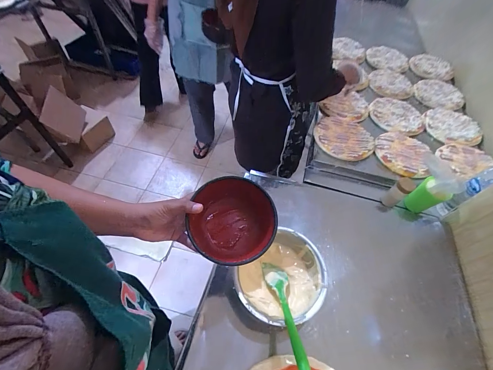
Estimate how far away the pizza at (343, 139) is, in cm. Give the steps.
Edge pixels: (313, 129), (374, 149)
Real span ≈ 22.1 cm
Span in the image = sqrt((374 - 313)^2 + (149 - 129)^2) = 64 px
Focal length ≈ 250 px
Distance from the camera = focal length * real span / span in the image = 250 * 22.1 / 64 = 86.3 cm
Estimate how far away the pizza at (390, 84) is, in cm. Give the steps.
Edge pixels: (368, 79), (413, 88)
Real span ≈ 20.2 cm
Span in the image = sqrt((413 - 368)^2 + (88 - 79)^2) = 46 px
Distance from the camera = focal length * real span / span in the image = 250 * 20.2 / 46 = 109.8 cm
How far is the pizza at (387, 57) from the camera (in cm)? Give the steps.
Edge pixels: (365, 55), (408, 62)
Real span ≈ 21.5 cm
Span in the image = sqrt((408 - 365)^2 + (62 - 55)^2) = 44 px
Distance from the camera = focal length * real span / span in the image = 250 * 21.5 / 44 = 122.2 cm
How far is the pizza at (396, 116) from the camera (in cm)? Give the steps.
Edge pixels: (369, 110), (424, 122)
Real span ≈ 22.3 cm
Span in the image = sqrt((424 - 369)^2 + (122 - 110)^2) = 56 px
Distance from the camera = focal length * real span / span in the image = 250 * 22.3 / 56 = 99.6 cm
